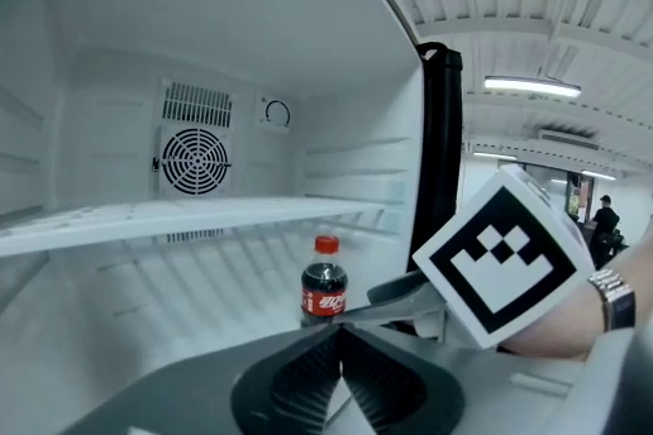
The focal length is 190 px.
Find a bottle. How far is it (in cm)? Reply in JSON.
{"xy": [324, 290], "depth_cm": 22.2}
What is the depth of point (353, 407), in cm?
20.8
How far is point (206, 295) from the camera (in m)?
0.238
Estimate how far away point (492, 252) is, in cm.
7.9
